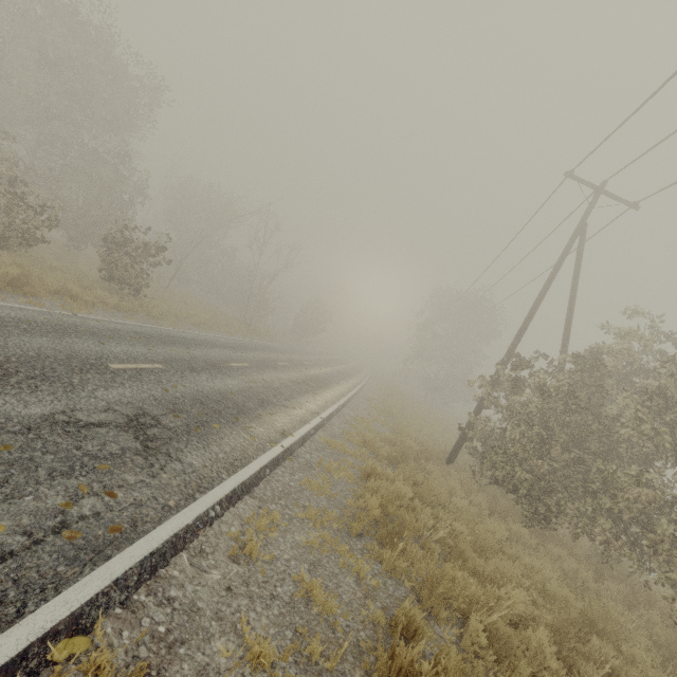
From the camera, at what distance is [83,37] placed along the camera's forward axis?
696 inches

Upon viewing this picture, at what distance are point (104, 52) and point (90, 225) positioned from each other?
31.9 ft

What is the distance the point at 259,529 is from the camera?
4.38 m

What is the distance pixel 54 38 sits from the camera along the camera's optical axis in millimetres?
17266

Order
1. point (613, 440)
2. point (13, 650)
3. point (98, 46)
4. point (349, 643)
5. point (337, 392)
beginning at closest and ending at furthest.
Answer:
point (13, 650)
point (349, 643)
point (613, 440)
point (337, 392)
point (98, 46)

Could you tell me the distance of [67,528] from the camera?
9.87ft

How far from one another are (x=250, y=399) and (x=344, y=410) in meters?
5.88

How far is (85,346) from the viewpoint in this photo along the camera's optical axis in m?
7.21

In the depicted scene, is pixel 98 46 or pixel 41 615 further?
pixel 98 46

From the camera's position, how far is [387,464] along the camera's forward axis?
979 cm

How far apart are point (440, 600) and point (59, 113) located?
28.8 m

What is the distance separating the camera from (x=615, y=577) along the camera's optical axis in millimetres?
9070

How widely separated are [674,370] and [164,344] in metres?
13.3

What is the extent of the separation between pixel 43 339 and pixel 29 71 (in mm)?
19162

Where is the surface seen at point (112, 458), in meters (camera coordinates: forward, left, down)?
(4.16, 2.77, 1.47)

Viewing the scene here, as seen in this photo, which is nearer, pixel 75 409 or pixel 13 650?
pixel 13 650

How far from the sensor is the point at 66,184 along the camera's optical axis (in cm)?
2134

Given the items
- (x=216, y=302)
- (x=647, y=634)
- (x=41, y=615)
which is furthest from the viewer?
(x=216, y=302)

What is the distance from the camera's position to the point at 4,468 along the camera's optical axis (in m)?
3.27

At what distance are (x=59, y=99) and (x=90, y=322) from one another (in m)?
18.8

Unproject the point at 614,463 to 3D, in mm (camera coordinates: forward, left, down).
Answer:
(8211, -6684, 3041)

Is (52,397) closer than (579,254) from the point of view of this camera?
Yes
